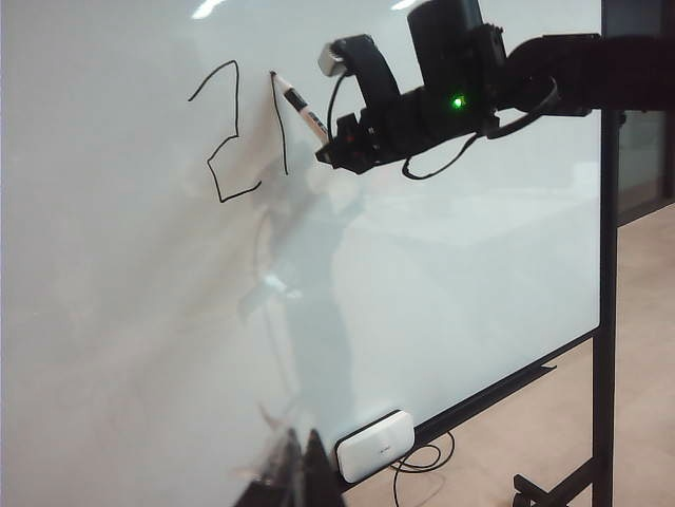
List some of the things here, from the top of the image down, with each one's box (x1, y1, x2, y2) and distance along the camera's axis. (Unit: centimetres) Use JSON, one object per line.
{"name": "whiteboard", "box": [2, 0, 600, 507], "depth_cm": 53.5}
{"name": "white whiteboard eraser", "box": [335, 411, 414, 483], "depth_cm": 69.2}

